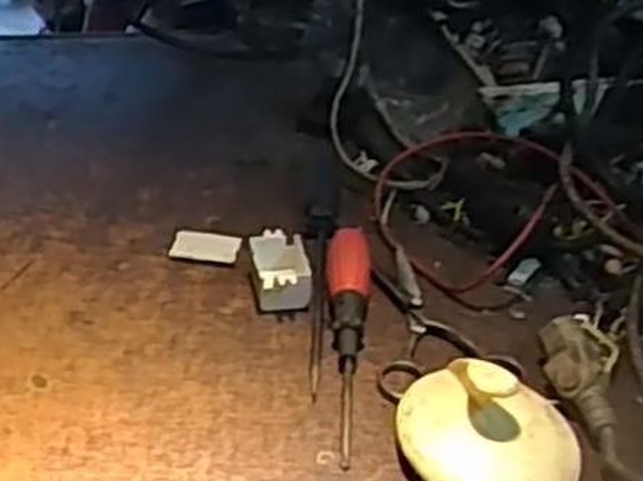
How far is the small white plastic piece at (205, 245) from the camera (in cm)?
59.6
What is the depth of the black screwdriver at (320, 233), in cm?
58.2
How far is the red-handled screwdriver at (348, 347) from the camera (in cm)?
51.7
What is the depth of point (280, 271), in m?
0.551
